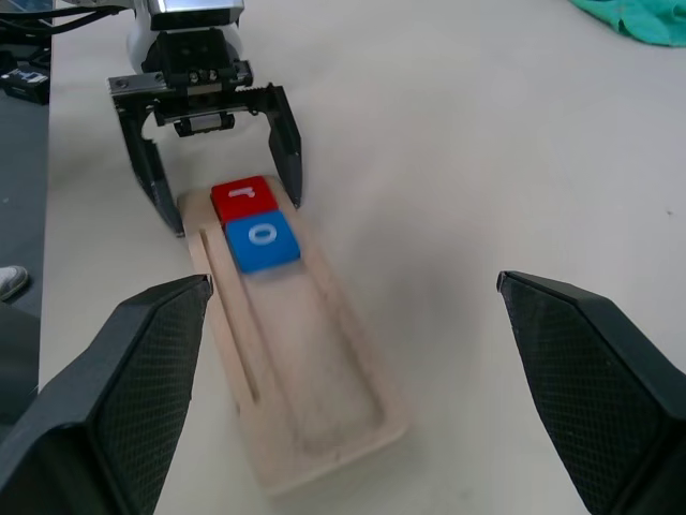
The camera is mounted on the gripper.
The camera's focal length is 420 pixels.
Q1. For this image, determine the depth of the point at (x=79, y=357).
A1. roughly 6.3 cm

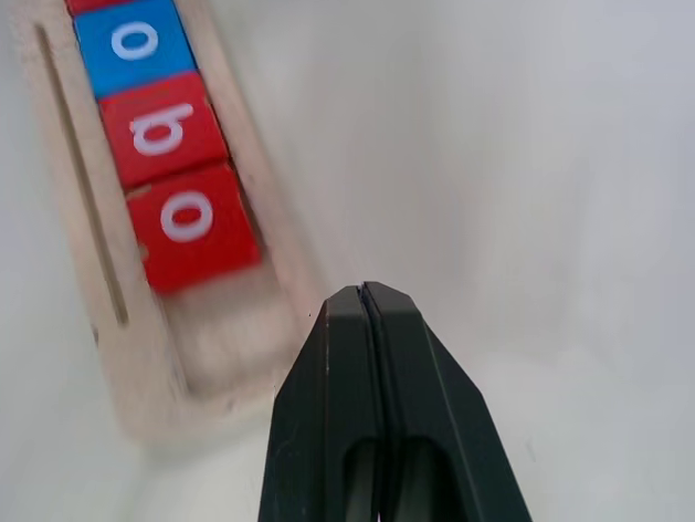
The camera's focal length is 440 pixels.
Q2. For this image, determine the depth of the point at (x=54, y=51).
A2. roughly 14.2 cm

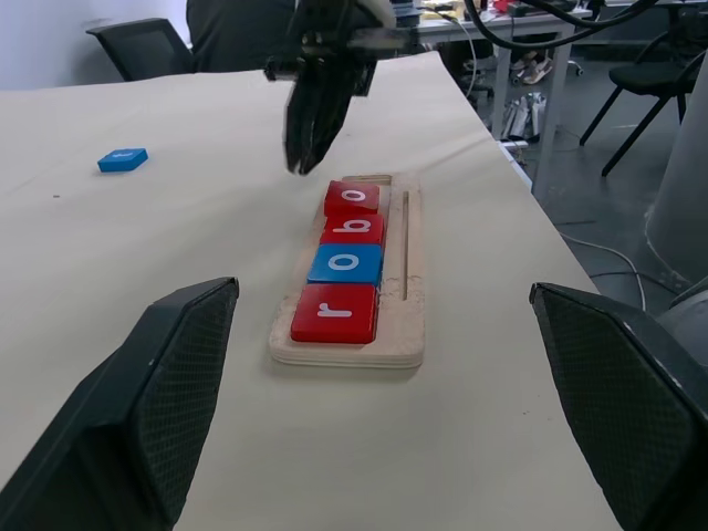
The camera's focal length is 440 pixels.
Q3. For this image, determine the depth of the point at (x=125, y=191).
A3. roughly 32.7 cm

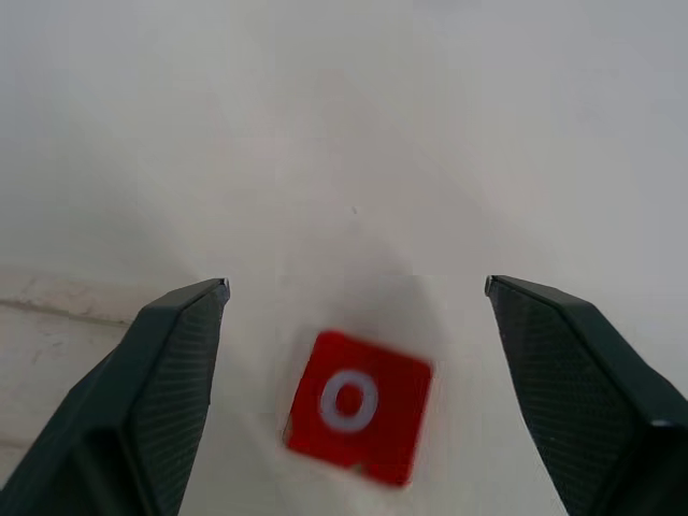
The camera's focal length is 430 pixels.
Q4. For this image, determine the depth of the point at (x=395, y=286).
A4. roughly 12.3 cm

